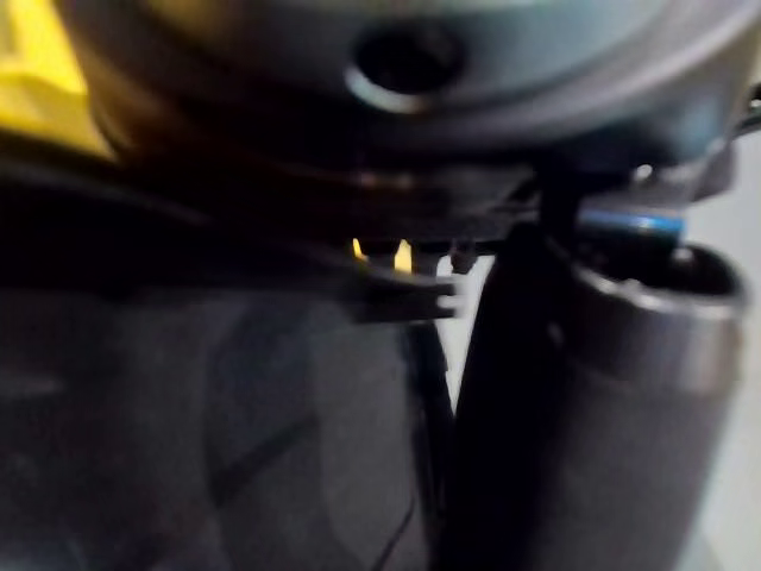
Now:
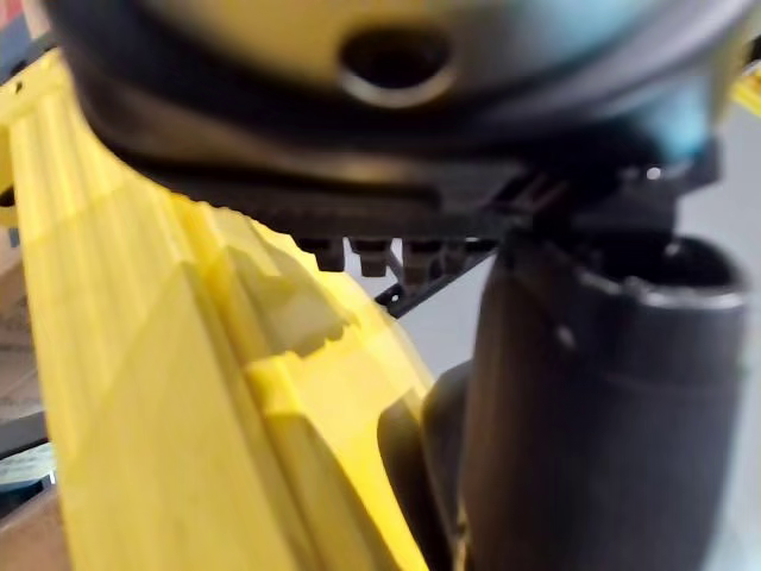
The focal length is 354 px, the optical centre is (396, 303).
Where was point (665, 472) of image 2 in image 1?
moved
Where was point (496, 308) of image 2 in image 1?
on the gripper
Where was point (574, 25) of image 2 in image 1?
moved
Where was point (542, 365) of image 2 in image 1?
on the gripper
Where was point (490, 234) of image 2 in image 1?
on the gripper
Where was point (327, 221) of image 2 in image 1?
on the gripper
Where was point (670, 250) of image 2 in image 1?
on the gripper
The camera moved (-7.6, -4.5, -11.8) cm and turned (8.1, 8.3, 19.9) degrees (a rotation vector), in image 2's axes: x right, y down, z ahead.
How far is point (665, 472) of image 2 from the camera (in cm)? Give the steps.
Same point in image 1: it moved, so can't triangulate
Depth ≈ 4.6 cm
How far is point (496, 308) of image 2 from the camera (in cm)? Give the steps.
Same point in image 1: it moves with the camera, so can't triangulate
Depth ≈ 5.7 cm
